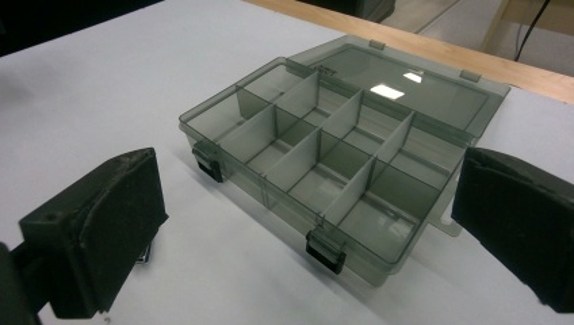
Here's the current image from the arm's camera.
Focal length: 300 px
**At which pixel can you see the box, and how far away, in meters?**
<339, 155>, 0.231 m

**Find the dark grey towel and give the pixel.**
I'd need a view that shows the dark grey towel, and this one doesn't.

